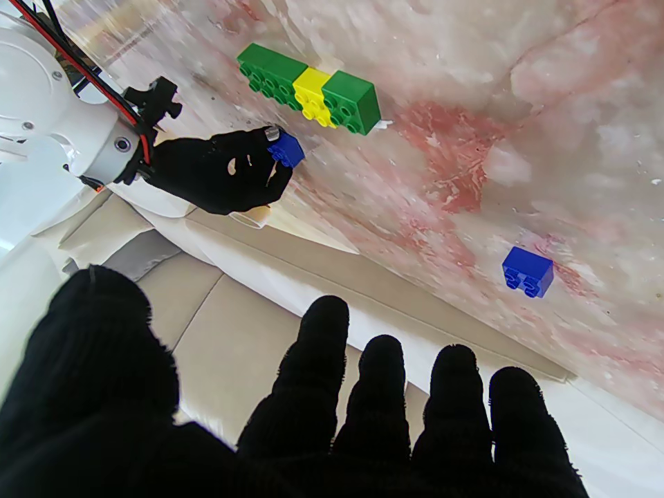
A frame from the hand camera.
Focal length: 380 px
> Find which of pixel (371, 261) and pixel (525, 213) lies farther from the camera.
pixel (371, 261)
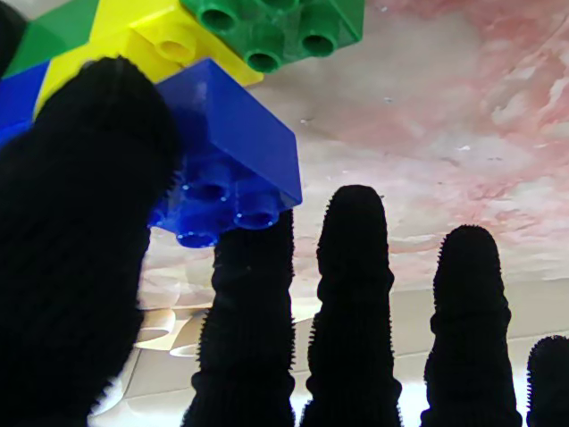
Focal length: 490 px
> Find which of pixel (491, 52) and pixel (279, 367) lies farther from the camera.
pixel (491, 52)
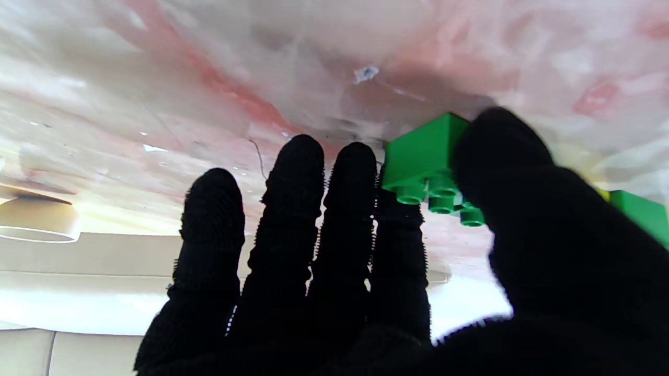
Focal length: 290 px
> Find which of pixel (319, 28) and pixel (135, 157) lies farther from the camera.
pixel (135, 157)
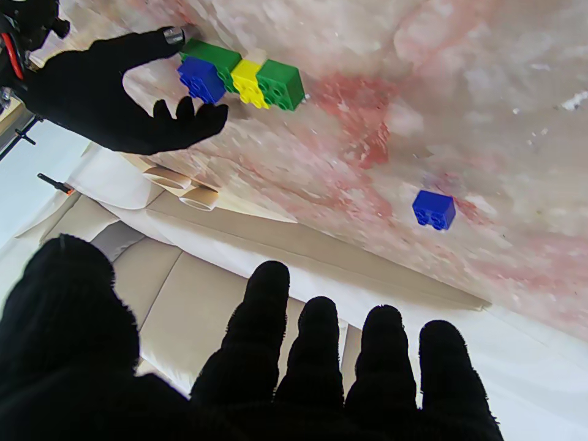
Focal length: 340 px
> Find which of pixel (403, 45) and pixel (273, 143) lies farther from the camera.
pixel (273, 143)
